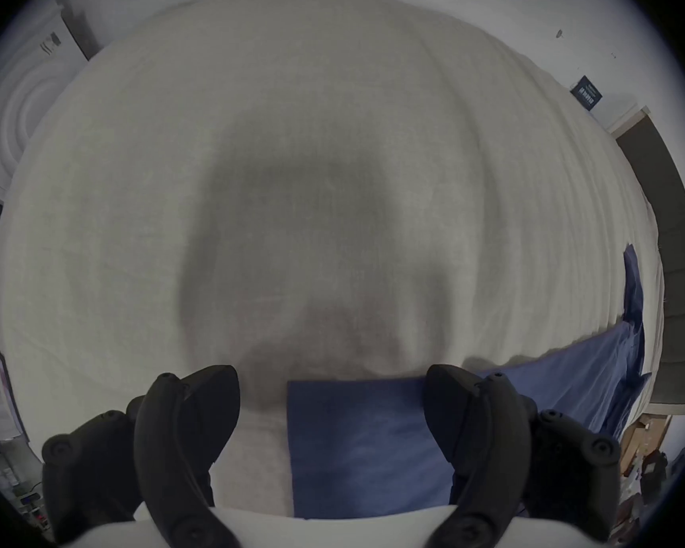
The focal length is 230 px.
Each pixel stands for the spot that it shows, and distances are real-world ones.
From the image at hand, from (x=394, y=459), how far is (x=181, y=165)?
219mm

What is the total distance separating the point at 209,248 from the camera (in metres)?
0.103

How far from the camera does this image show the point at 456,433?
6.5 cm

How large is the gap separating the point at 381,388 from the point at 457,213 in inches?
4.31

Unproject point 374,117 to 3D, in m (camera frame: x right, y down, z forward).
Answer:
(0.023, -0.107, 0.131)

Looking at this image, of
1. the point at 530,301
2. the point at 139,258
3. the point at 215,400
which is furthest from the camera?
the point at 530,301

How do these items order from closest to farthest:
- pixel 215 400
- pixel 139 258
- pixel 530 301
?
pixel 215 400
pixel 139 258
pixel 530 301

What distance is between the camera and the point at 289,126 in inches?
4.77

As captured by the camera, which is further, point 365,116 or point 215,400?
point 365,116

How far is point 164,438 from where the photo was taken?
3.7 centimetres

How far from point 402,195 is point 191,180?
12.6 centimetres

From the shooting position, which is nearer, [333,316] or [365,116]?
[333,316]

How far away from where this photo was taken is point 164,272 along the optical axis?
98mm

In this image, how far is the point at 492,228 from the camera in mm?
128

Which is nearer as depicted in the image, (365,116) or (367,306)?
(367,306)

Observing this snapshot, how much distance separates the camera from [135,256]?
9.6 cm

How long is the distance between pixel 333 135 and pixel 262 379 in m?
0.143

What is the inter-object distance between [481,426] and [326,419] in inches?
2.86

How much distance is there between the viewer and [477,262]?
122mm

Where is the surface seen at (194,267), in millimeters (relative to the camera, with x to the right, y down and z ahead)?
(-76, -3, 101)

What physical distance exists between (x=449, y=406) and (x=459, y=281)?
0.227ft

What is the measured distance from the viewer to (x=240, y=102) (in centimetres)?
12.1

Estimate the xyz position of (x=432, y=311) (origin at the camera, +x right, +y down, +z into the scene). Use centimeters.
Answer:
(4.8, 2.0, 11.4)
